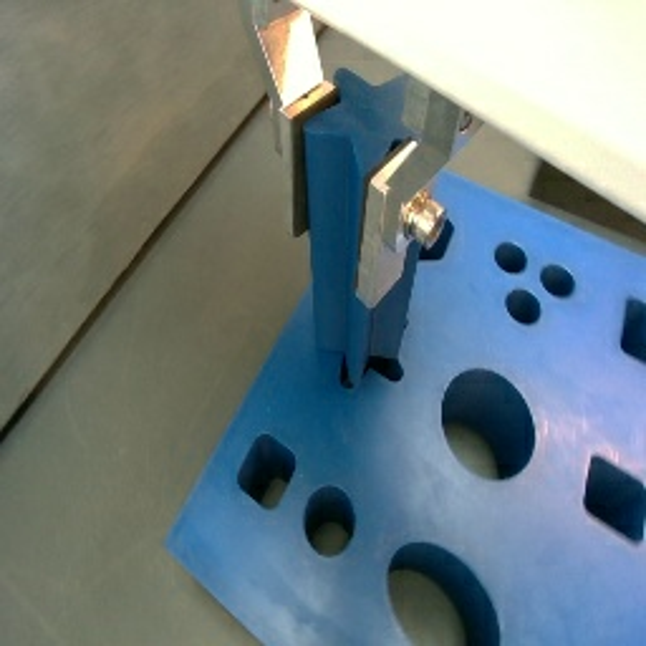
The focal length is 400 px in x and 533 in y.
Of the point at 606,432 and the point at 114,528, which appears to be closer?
the point at 606,432

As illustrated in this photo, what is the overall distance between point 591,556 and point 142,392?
251 millimetres

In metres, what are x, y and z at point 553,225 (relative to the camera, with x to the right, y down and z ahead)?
(0.145, -0.046, 0.238)

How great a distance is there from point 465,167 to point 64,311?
32.4 cm

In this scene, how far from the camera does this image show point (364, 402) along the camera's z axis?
195mm

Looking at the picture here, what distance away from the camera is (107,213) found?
0.292 m

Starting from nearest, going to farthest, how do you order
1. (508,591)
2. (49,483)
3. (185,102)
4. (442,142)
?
1. (442,142)
2. (508,591)
3. (49,483)
4. (185,102)

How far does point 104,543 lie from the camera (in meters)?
0.220

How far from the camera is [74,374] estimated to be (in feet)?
0.880

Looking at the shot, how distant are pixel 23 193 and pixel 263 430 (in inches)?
8.28

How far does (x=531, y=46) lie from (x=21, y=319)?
29.9 cm

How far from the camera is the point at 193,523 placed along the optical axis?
0.174 metres

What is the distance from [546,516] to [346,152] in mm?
142

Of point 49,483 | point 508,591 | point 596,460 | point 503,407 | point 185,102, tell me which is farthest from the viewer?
point 185,102

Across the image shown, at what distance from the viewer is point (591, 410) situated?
18.8cm

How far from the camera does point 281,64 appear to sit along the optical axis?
0.121m

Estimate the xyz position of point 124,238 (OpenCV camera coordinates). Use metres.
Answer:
(-0.145, -0.050, 0.299)

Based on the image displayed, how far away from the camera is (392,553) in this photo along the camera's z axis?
0.165 meters

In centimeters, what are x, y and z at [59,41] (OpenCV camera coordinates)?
(-18.2, -15.1, 27.7)

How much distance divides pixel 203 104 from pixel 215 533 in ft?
0.911

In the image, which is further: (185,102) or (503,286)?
(185,102)

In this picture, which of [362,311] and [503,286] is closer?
[362,311]

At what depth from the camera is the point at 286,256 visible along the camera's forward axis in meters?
0.304
